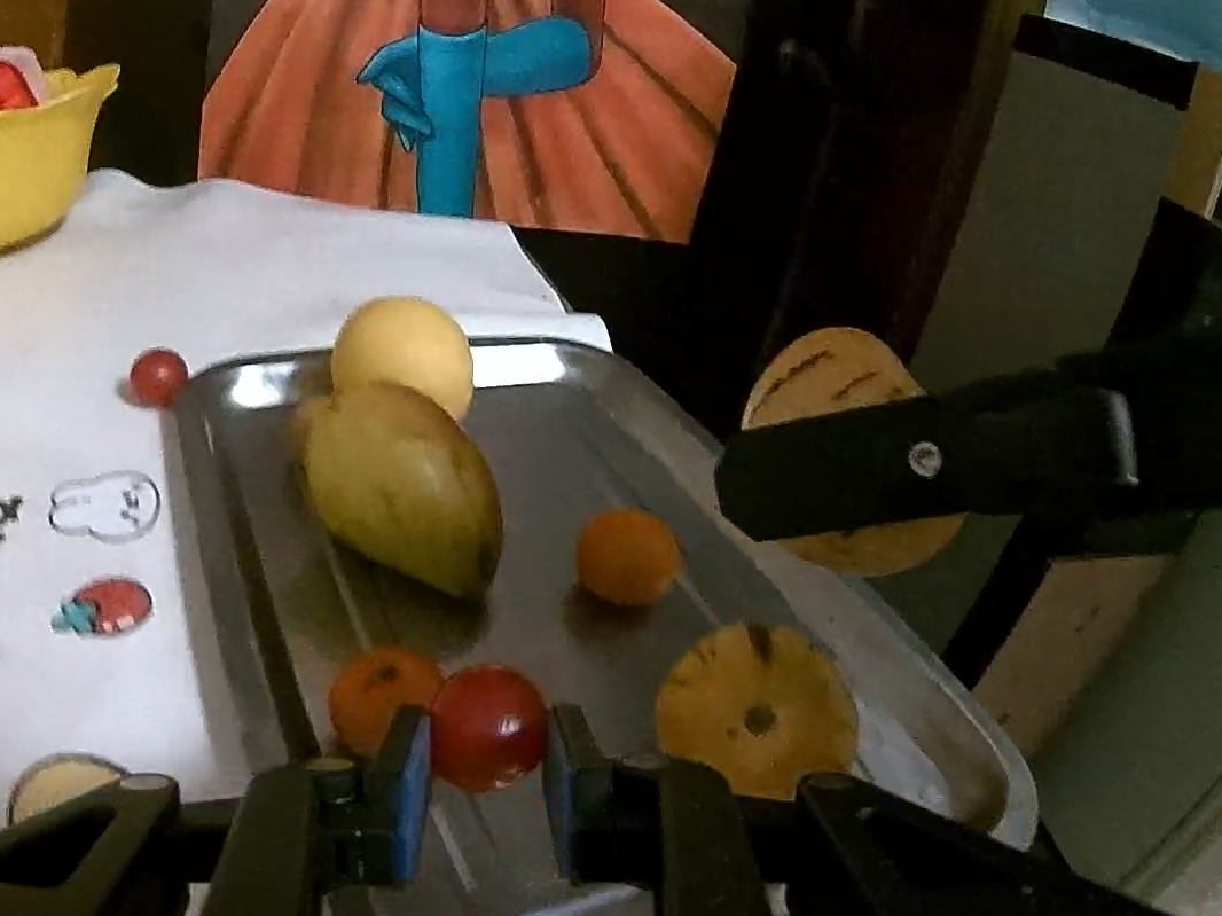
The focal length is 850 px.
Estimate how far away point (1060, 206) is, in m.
0.60
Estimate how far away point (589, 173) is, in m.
0.92
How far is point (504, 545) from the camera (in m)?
0.29
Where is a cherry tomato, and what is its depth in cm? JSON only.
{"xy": [158, 377], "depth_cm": 32.3}
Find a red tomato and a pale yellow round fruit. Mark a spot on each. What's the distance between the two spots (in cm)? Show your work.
Red tomato: at (491, 725), depth: about 15.4 cm
Pale yellow round fruit: at (405, 346), depth: about 29.9 cm
Offset in the image plane: about 10.4 cm
Depth offset = 29.9 - 15.4 = 14.5 cm
Straight-line distance = sqrt(offset in the image plane^2 + depth offset^2) = sqrt(10.4^2 + 14.5^2) = 17.8 cm
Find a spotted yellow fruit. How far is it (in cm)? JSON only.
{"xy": [754, 719], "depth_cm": 18.5}
